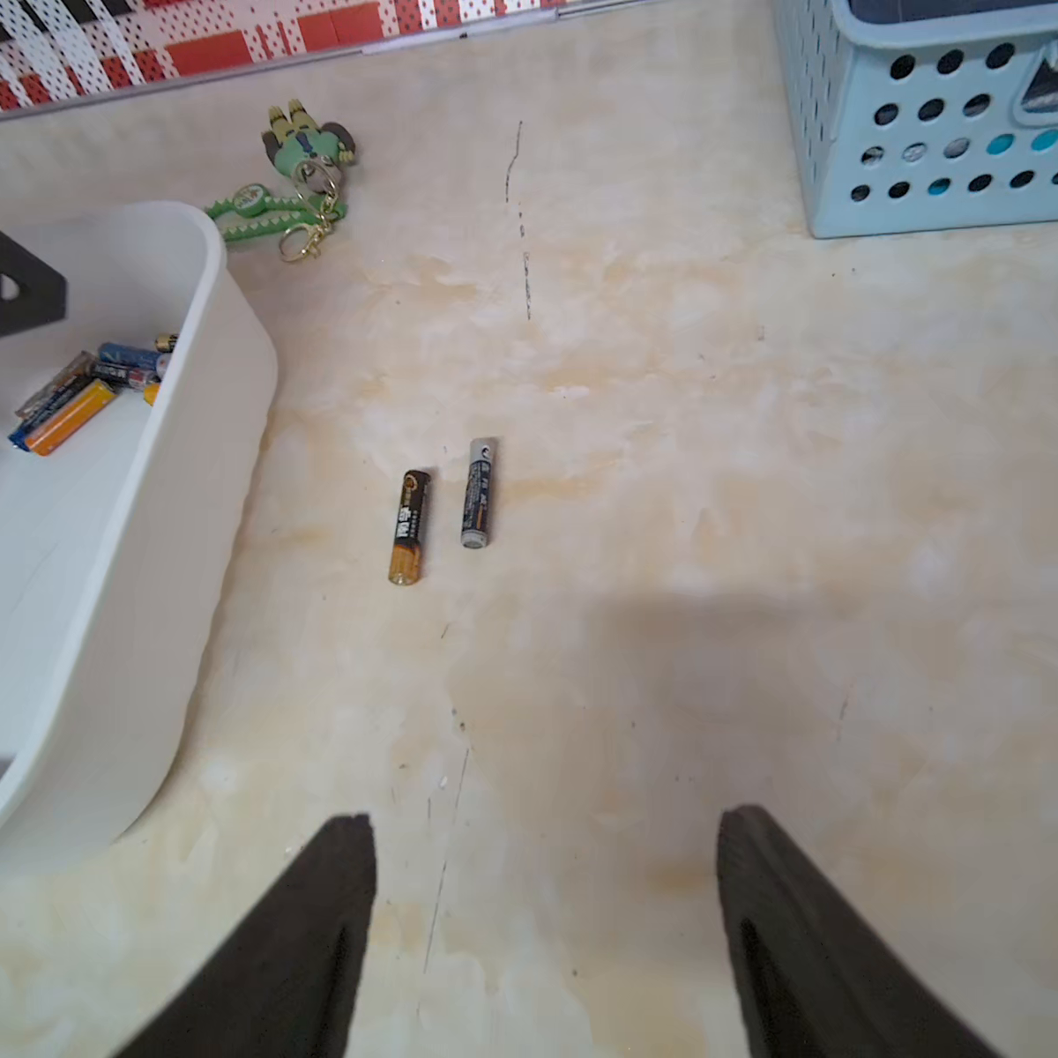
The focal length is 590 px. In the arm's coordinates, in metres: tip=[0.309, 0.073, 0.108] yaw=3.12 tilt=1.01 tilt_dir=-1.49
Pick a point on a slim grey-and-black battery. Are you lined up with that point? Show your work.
Slim grey-and-black battery: pixel (476, 504)
Spot straight below the gripper: (592, 878)
Gap right in the image ~ -0.040 m
Gap up in the image ~ 0.117 m
Image right, in the arm's axes = (cos(yaw), sin(yaw)) = (cos(3.12), sin(3.12)) = (-1.000, 0.022)
Image up, in the arm's axes = (-sin(yaw), cos(yaw)) = (-0.022, -1.000)
Move = gap right * image right + gap up * image up = -0.040 * (-1.000, 0.022) + 0.117 * (-0.022, -1.000) = (0.037, -0.118) m
Goal = tip + move = (0.309, 0.073) + (0.037, -0.118) = (0.346, -0.045) m
Distance to move = sqrt(0.037**2 + (-0.118)**2) = 0.124 m
Lined up (within 0.02 m)? 0.124 >= 0.02, so no
